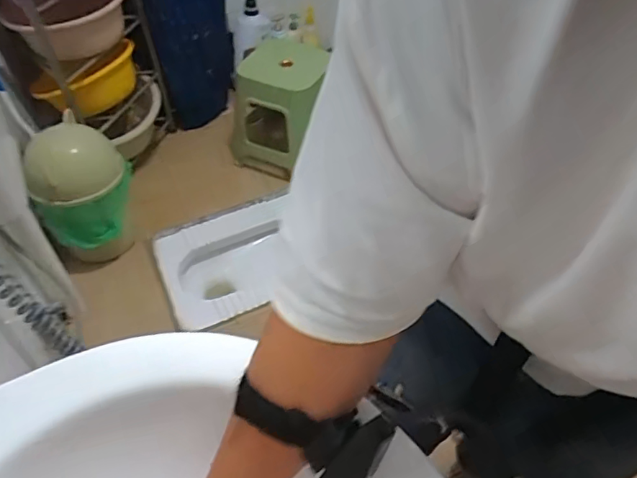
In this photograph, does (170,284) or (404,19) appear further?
(170,284)

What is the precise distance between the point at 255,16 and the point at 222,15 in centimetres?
16.4

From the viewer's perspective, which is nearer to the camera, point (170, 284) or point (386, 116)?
point (386, 116)

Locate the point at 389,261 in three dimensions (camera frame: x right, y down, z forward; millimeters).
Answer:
(37, 12, 262)

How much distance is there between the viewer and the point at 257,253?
1622 mm

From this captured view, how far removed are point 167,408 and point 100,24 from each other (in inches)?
49.58

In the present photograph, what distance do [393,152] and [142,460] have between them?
37.3 centimetres

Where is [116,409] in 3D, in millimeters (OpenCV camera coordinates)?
(-170, 144, 426)

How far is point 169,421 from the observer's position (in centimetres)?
44.8

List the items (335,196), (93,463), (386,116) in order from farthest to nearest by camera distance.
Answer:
(93,463), (335,196), (386,116)

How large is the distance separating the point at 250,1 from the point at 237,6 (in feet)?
0.235

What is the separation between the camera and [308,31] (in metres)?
2.066

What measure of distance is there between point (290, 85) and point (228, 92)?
1.738 feet

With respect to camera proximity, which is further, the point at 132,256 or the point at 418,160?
the point at 132,256

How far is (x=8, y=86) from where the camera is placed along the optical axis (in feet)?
4.580

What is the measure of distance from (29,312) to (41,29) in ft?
2.539

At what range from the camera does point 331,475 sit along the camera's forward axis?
343 millimetres

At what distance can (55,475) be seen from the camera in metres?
0.410

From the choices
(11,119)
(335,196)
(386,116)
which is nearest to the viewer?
(386,116)

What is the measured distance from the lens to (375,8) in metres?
0.194

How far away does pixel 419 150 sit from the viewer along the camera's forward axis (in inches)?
8.39

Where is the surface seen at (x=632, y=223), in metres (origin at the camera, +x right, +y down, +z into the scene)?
(0.123, -0.006, 0.198)

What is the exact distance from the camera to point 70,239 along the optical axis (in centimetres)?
135.7
